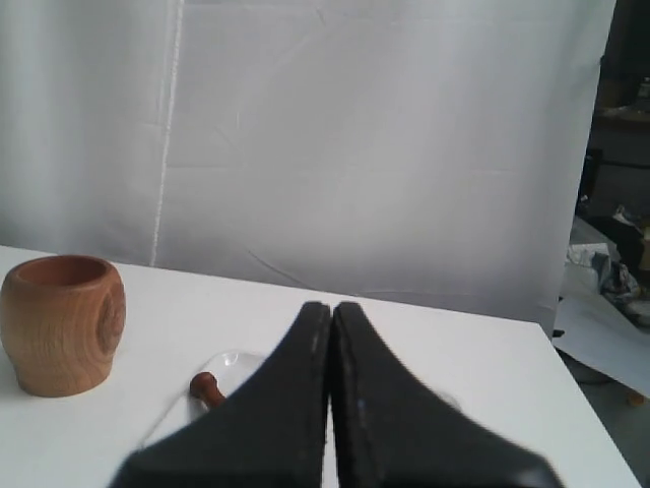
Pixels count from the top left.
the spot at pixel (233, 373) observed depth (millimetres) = 527
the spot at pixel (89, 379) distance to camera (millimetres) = 472
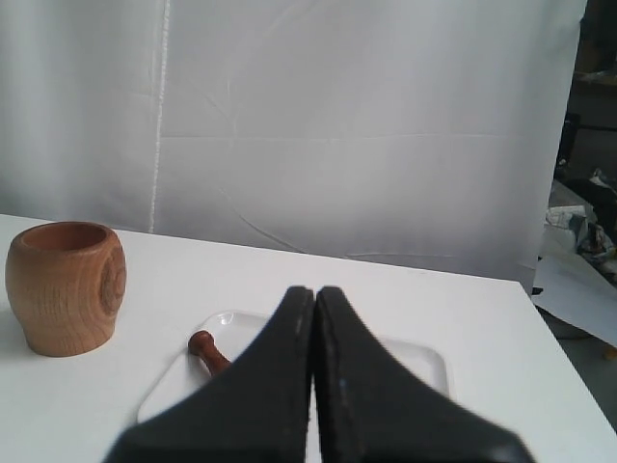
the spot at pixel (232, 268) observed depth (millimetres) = 682
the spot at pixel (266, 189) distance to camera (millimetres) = 823
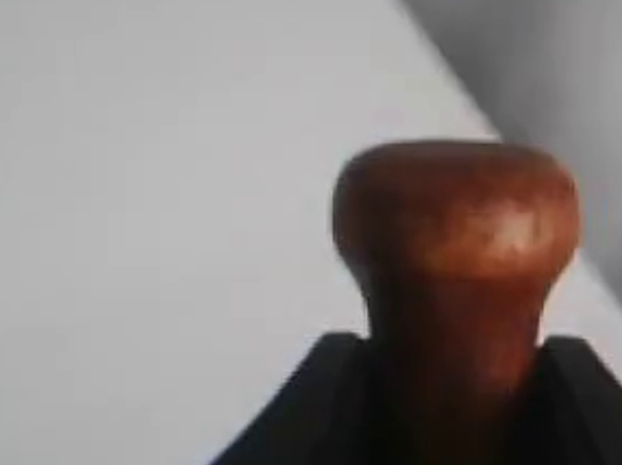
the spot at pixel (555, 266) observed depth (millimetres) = 104
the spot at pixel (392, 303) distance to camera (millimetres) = 107
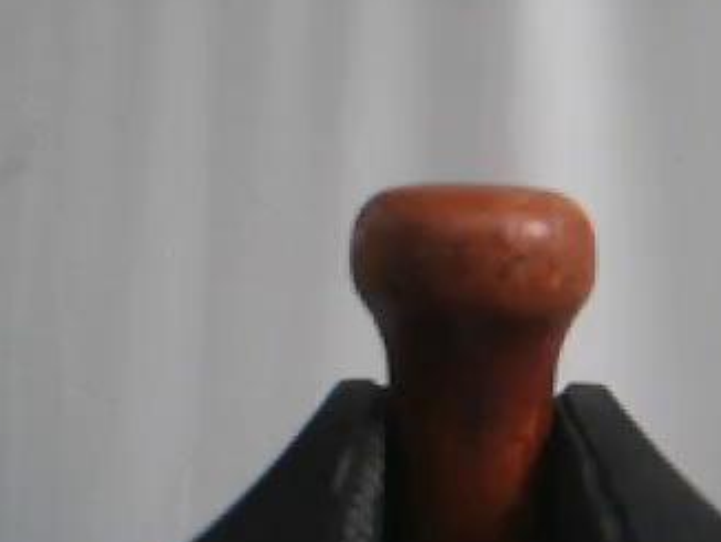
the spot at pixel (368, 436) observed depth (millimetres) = 105
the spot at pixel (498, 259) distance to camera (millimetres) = 100
